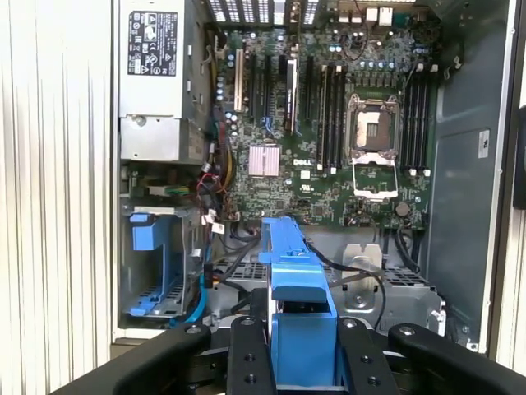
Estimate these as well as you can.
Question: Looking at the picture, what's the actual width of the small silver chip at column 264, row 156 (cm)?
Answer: 4.4 cm

